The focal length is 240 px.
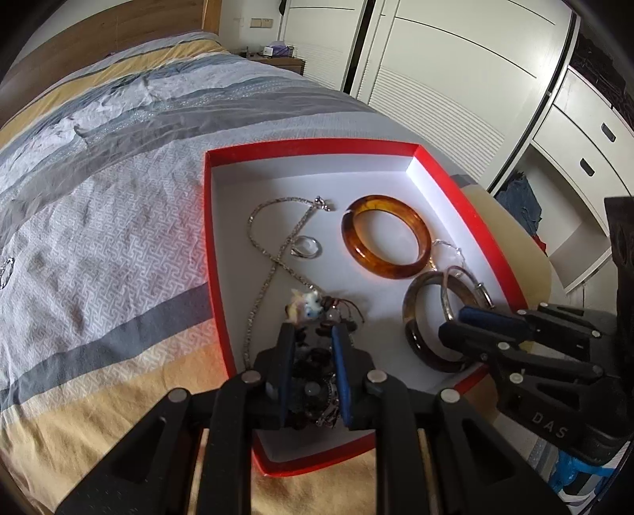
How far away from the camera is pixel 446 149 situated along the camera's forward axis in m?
0.828

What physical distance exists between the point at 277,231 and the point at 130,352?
0.421 ft

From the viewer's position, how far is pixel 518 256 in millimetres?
217

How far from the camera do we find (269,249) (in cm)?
16.2

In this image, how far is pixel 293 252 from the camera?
16.4 centimetres

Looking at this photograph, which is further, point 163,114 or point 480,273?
point 163,114

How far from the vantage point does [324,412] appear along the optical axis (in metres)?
0.101

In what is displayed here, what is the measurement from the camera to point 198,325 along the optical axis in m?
0.125

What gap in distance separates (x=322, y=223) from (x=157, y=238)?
0.407ft

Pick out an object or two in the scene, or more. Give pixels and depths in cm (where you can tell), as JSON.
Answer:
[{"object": "silver ring", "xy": [309, 247]}, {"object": "silver chain", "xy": [273, 269]}, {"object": "amber bangle", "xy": [386, 235]}, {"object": "dark bangle", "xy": [416, 317]}, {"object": "red box", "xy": [277, 166], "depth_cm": 18.8}]

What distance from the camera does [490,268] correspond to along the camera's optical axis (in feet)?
0.541

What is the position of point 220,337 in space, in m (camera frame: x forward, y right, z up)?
(0.093, -0.039, -0.029)

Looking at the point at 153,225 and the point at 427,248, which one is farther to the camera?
the point at 427,248

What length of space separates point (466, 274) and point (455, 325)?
73 mm

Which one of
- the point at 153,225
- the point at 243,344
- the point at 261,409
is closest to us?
the point at 261,409

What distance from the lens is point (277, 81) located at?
40.6 cm

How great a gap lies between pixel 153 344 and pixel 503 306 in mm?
253

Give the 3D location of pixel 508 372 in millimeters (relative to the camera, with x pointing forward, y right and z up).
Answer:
(76, 89, -48)
